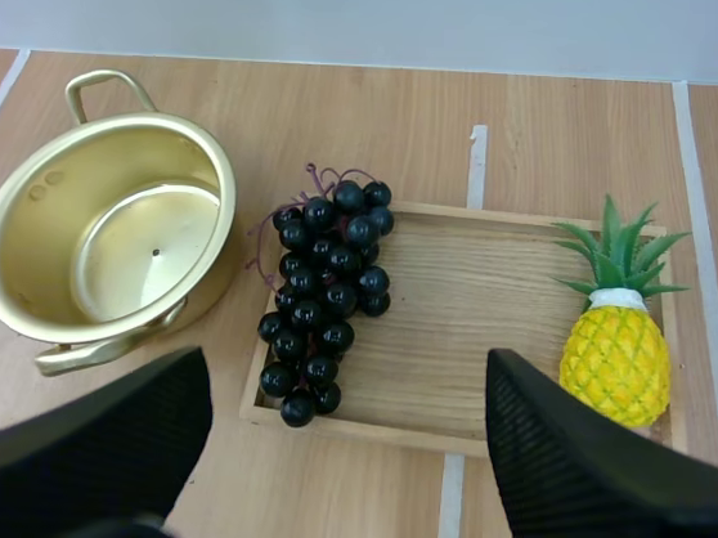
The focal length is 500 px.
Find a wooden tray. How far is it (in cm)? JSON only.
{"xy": [466, 305], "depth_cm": 34.2}
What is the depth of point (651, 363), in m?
0.261
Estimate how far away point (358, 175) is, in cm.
40.4
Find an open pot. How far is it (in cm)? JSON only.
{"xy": [39, 216], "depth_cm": 35.0}
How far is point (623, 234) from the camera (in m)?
0.292
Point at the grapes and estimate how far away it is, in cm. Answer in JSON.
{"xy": [321, 295], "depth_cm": 31.0}
